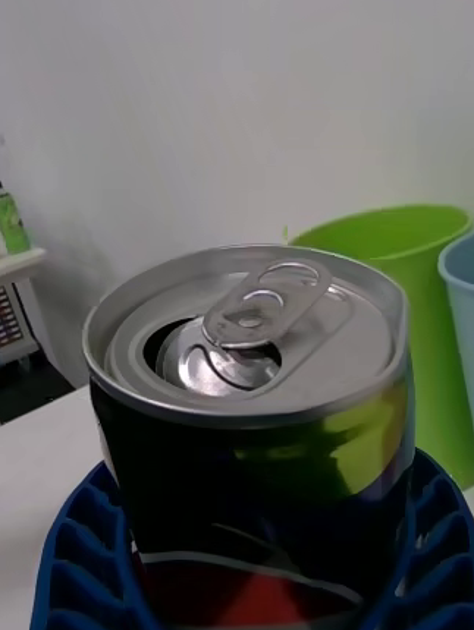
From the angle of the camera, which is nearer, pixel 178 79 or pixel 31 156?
pixel 178 79

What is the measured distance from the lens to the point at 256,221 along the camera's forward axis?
840 mm

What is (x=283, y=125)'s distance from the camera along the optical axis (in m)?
0.690

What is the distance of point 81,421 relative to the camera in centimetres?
82.1

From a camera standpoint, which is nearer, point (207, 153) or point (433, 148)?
point (433, 148)

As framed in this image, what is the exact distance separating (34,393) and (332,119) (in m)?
2.508

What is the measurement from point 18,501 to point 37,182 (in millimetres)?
1399

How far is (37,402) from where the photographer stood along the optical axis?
2694 mm

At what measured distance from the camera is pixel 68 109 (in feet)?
4.342

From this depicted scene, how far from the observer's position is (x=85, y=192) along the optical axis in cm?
146.9

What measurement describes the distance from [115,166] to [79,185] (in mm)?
293

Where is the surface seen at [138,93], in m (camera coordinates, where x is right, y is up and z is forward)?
(-0.171, 0.387, 0.979)

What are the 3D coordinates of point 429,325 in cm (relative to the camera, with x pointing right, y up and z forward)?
(14.7, -0.8, 43.9)

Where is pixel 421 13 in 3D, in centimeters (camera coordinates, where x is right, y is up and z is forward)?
(15.8, 25.9, 46.6)

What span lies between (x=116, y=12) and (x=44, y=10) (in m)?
0.369

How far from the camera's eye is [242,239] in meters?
0.891

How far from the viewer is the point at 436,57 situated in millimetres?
474

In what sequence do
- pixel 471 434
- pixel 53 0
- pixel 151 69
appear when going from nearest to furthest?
1. pixel 471 434
2. pixel 151 69
3. pixel 53 0

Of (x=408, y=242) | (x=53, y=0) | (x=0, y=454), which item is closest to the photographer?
(x=408, y=242)

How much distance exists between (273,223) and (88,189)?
2.563 ft

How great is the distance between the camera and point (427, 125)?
1.685 ft

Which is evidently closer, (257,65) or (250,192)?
(257,65)

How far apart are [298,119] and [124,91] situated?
498mm
